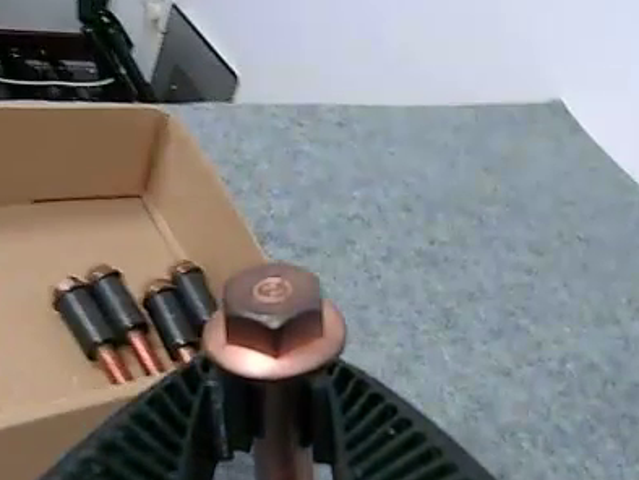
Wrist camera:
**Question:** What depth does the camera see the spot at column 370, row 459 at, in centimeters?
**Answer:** 10.0 centimeters or so.

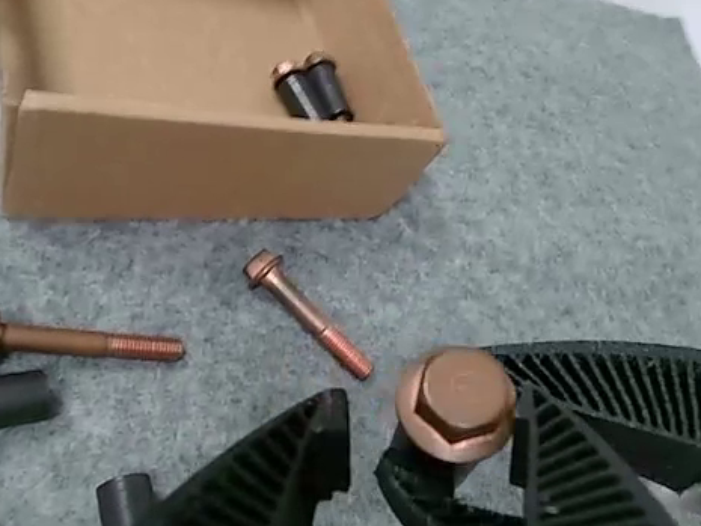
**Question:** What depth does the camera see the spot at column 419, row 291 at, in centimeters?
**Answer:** 36.2 centimeters or so.

